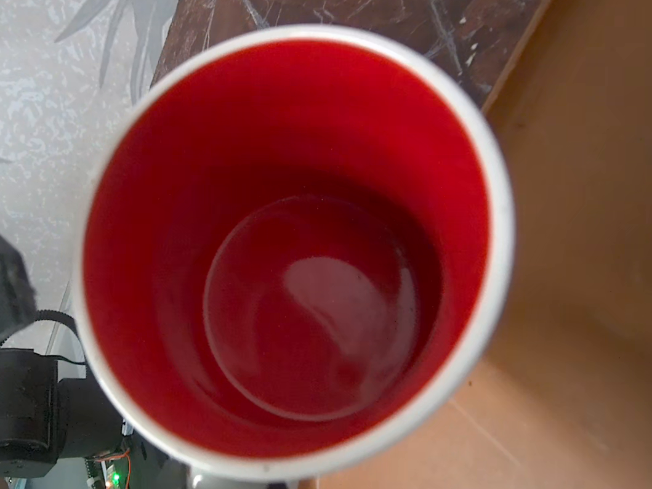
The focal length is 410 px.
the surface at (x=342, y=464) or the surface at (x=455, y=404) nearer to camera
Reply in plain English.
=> Depth-wise, of the surface at (x=342, y=464) and the surface at (x=455, y=404), the nearer is the surface at (x=342, y=464).
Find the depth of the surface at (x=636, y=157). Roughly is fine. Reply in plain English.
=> In this image, the depth of the surface at (x=636, y=157) is roughly 6 inches.
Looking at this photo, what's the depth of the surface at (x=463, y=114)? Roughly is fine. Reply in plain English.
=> The image puts the surface at (x=463, y=114) at a depth of 3 inches.
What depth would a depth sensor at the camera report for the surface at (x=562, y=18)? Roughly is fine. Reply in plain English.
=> In this image, the depth of the surface at (x=562, y=18) is roughly 7 inches.
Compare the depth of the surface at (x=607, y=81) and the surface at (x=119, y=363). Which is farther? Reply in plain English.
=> Comparing the surface at (x=607, y=81) with the surface at (x=119, y=363), the object at greater depth is the surface at (x=607, y=81).
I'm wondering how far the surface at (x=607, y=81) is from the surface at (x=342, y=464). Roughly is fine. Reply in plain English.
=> The distance separating the surface at (x=342, y=464) and the surface at (x=607, y=81) is roughly 6 inches.
